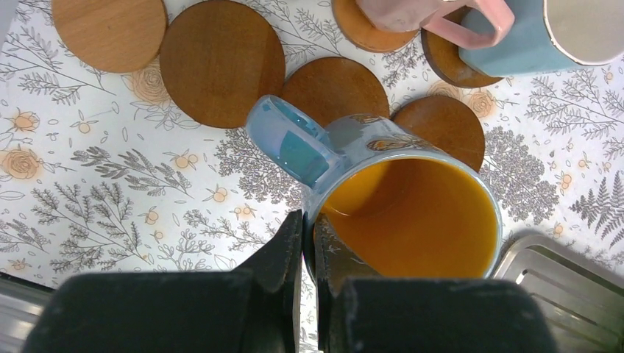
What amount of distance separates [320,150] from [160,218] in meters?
0.239

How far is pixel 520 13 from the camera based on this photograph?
8.13 inches

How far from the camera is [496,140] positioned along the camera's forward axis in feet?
1.107

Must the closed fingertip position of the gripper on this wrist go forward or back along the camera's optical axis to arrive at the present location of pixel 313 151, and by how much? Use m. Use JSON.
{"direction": "back", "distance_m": 0.022}

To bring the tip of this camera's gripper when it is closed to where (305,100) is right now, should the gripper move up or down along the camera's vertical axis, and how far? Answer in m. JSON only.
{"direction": "up", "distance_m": 0.092}

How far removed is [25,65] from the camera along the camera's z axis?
0.269m

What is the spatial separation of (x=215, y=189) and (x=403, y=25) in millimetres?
221

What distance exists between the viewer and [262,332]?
4.6cm

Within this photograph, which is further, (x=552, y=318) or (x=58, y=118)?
(x=552, y=318)

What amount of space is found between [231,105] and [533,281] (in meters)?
0.396

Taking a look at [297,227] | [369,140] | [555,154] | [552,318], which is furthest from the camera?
[552,318]

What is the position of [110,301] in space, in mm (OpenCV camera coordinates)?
(-21, 13, 32)

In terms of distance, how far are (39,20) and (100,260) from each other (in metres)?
0.219

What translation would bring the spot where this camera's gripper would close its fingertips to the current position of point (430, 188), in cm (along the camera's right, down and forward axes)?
(6.9, -1.4, 3.0)

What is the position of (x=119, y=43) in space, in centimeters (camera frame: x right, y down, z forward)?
(-16.7, -11.7, 27.0)

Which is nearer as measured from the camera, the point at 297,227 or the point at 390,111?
the point at 297,227

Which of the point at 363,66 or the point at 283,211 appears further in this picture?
the point at 283,211

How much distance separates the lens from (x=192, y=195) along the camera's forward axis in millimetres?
306

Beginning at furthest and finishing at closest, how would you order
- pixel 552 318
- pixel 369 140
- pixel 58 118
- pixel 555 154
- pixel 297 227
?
1. pixel 552 318
2. pixel 555 154
3. pixel 58 118
4. pixel 369 140
5. pixel 297 227

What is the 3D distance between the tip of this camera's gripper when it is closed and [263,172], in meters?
0.171

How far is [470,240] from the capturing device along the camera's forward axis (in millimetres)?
148

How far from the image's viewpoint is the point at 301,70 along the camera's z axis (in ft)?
0.946

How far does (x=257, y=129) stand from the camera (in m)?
0.133

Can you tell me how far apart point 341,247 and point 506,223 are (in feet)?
1.094

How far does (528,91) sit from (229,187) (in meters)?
0.328

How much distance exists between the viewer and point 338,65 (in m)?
0.292

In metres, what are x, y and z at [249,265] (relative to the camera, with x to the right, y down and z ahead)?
(-0.017, 0.023, 0.085)
